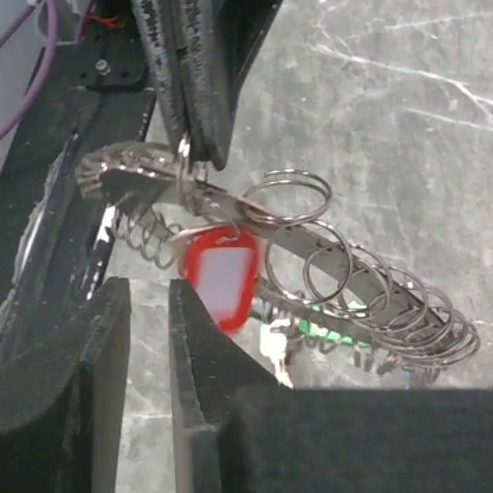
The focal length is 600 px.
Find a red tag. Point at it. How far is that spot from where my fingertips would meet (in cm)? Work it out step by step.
Where the fingertips would meet: pixel (145, 295), depth ≈ 14.9 cm
Red tag: pixel (221, 260), depth ≈ 17.2 cm
Forward = object depth - fingertip depth = 17.2 - 14.9 = 2.3 cm
Right of the fingertips ≈ 2.1 cm
Down from the fingertips ≈ -0.7 cm
Total distance = sqrt(forward^2 + right^2 + down^2) = sqrt(2.3^2 + 2.1^2 + (-0.7)^2) = 3.2 cm
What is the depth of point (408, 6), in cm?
43.9
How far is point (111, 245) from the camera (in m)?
0.435
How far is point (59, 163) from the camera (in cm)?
48.0
